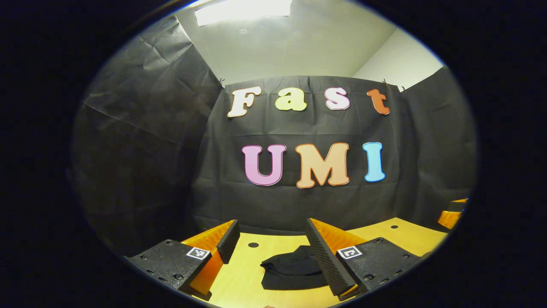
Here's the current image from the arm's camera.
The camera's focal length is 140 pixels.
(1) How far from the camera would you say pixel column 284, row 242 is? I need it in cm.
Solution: Seen from the camera, pixel column 284, row 242 lies at a depth of 55.3 cm.
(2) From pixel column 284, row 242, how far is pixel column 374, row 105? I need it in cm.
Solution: Pixel column 284, row 242 and pixel column 374, row 105 are 118.7 cm apart.
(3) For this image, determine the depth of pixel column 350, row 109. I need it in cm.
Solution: Pixel column 350, row 109 lies at roughly 80.6 cm from the camera.
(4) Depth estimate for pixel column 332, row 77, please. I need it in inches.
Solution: From the lens, pixel column 332, row 77 is about 35.4 in away.
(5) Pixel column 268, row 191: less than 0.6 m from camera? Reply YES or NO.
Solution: NO
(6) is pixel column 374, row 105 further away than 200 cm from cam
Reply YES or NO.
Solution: NO
